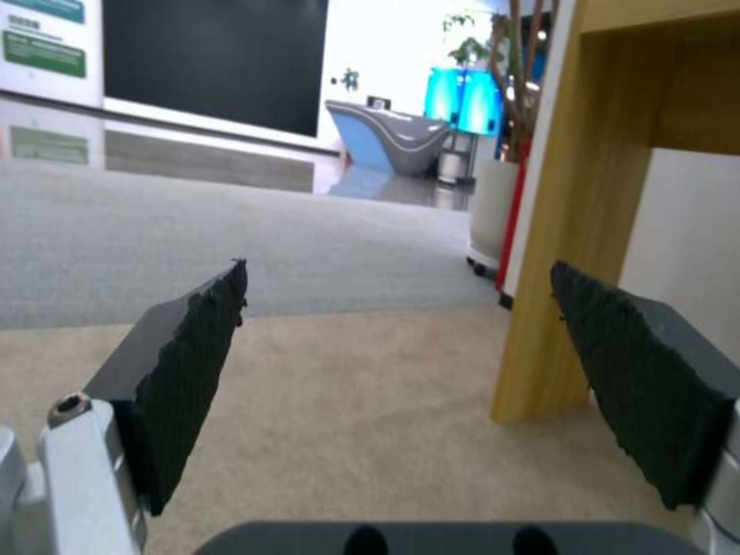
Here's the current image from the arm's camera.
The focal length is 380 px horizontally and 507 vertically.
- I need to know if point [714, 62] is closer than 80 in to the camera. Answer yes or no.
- Yes
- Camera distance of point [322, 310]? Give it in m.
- 1.314 m
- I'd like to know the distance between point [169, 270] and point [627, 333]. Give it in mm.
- 1505 mm
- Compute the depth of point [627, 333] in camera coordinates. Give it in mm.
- 92 mm
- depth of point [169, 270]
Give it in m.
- 1.365 m
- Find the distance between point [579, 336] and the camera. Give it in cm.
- 11.0 cm
